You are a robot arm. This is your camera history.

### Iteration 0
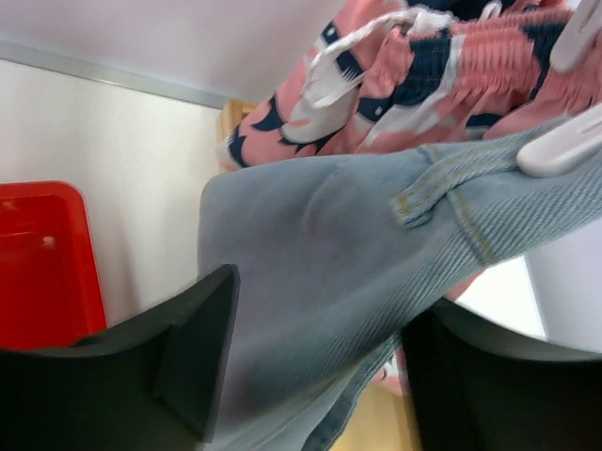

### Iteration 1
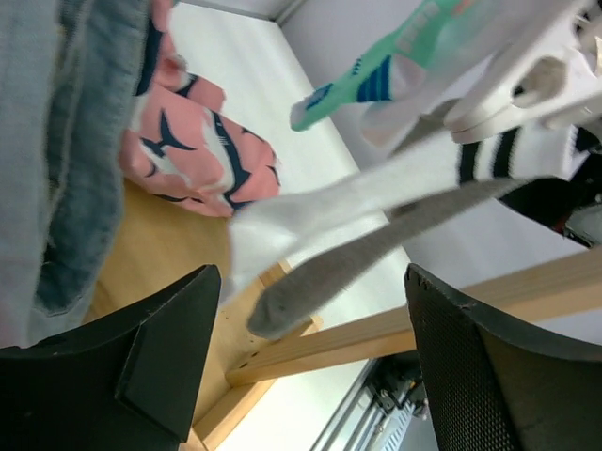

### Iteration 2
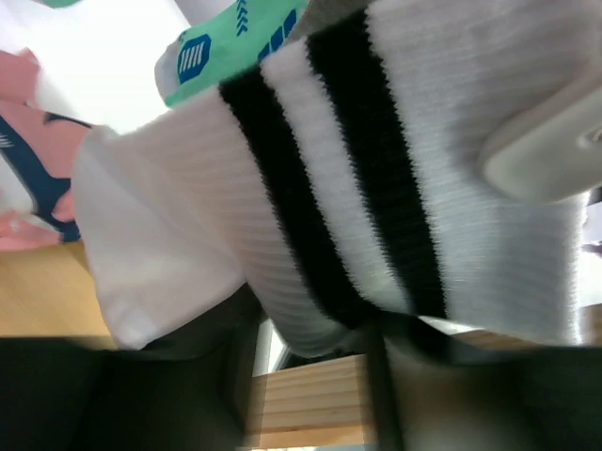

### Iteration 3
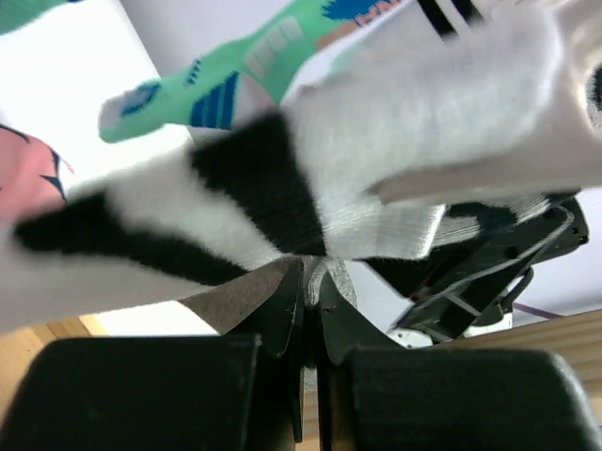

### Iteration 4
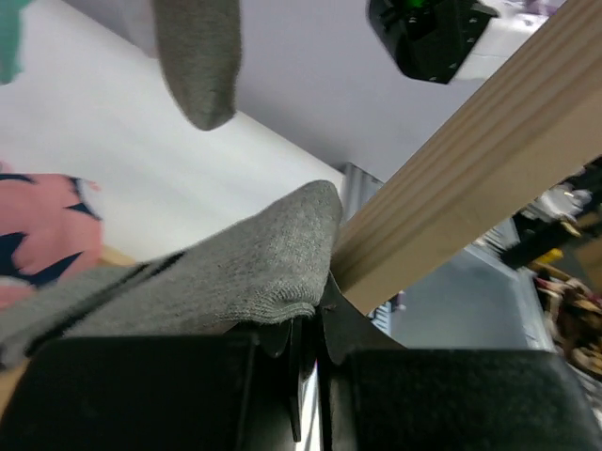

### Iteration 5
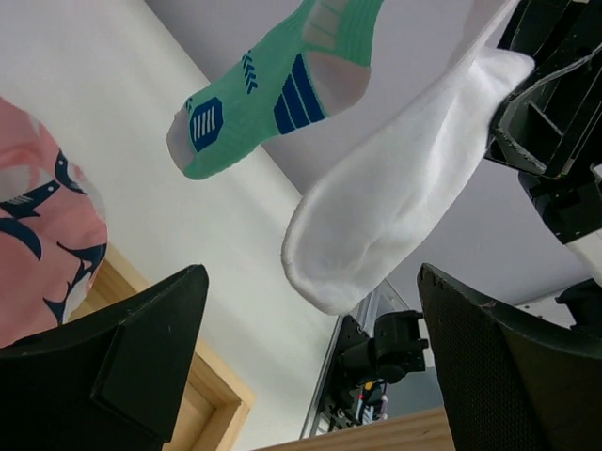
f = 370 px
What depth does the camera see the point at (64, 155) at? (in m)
Somewhere near 0.373 m.
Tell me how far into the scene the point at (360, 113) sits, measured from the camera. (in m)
Close to 0.715 m.
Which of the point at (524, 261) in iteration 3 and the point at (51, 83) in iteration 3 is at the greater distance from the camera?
The point at (51, 83) in iteration 3.
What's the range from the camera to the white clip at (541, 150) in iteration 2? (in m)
The white clip at (541, 150) in iteration 2 sits about 0.069 m away.
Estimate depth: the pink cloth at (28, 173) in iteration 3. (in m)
The pink cloth at (28, 173) in iteration 3 sits about 0.326 m away.
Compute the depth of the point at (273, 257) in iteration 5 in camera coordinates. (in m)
0.613 m or so.
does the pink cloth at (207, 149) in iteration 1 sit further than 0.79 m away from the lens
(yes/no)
No
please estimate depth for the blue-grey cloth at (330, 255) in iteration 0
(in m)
It's about 0.135 m away.
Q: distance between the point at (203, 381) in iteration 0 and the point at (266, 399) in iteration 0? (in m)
About 0.023 m.
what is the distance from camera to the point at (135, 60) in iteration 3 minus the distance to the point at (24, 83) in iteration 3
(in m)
0.220 m.
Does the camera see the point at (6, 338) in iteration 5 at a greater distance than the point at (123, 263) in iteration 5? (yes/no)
No
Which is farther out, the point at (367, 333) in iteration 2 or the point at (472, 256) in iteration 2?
The point at (367, 333) in iteration 2, it's more distant.
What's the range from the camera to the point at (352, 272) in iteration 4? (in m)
Close to 0.136 m.
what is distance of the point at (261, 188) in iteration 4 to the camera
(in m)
Around 0.652 m.
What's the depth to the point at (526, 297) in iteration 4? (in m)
0.911 m from the camera.
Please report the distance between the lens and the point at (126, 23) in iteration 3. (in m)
Roughly 0.683 m.
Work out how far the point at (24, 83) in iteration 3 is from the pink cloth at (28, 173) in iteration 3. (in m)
Close to 0.209 m.
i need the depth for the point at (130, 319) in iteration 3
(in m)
0.480 m.
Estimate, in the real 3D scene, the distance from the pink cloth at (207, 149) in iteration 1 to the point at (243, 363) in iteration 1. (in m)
They're about 0.245 m apart.
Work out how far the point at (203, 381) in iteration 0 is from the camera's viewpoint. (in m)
Maybe 0.105 m.
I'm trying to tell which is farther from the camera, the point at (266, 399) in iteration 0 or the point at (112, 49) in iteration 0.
The point at (112, 49) in iteration 0 is more distant.
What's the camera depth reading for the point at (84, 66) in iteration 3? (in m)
0.551 m or so.
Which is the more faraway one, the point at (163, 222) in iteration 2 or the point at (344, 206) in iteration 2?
The point at (163, 222) in iteration 2, it's more distant.
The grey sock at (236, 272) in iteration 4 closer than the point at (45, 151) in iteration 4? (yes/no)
Yes
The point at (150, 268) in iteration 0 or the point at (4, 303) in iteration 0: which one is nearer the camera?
Should be the point at (4, 303) in iteration 0.
